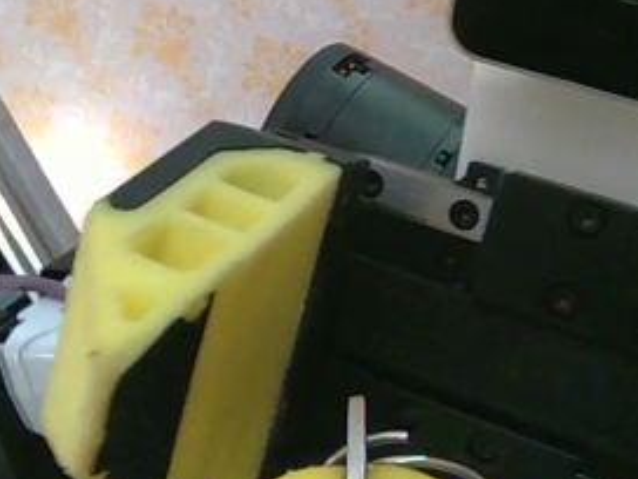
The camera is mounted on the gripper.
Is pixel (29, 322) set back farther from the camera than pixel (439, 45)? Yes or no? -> No.
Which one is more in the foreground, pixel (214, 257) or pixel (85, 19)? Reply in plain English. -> Looks like pixel (214, 257).
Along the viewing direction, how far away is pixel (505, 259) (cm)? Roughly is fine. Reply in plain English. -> Roughly 16cm.
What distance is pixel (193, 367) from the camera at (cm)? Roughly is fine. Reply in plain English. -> Depth: 12cm.
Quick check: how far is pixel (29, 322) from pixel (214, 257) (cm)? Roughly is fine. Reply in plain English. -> Looks like 30cm.
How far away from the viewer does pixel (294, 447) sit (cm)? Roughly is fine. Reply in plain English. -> I'd say 17cm.
